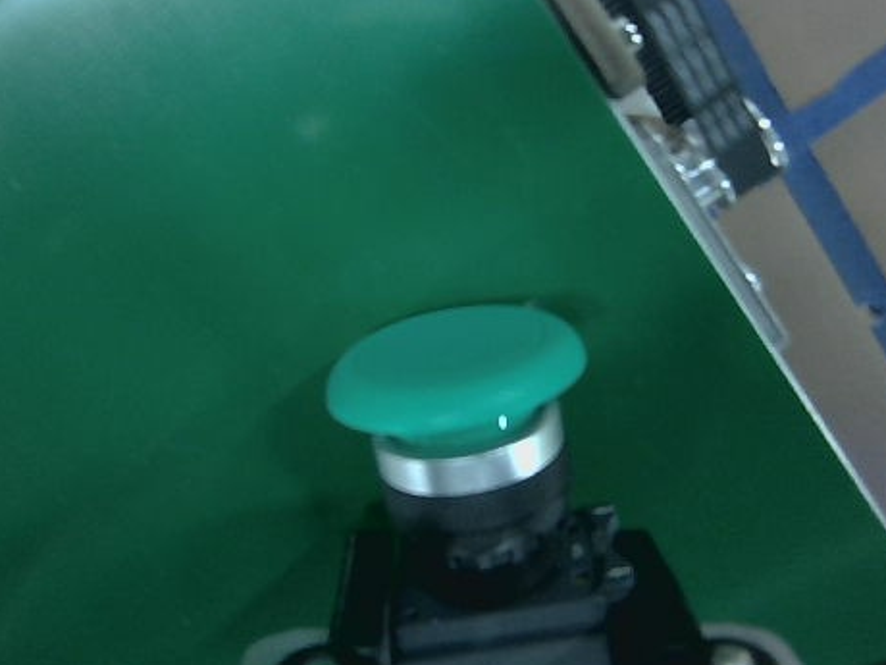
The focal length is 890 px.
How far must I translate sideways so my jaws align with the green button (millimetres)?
Left: 8 millimeters

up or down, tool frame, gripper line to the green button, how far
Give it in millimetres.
Up: 43 millimeters

